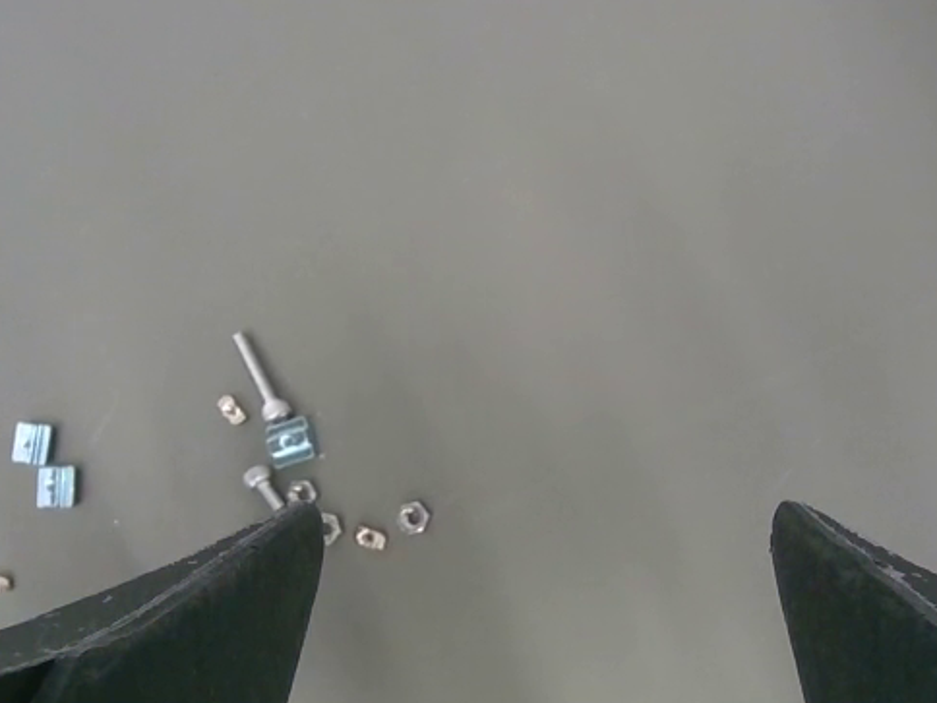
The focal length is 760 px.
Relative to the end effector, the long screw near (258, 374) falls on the left.
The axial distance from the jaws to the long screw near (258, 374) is 161mm.
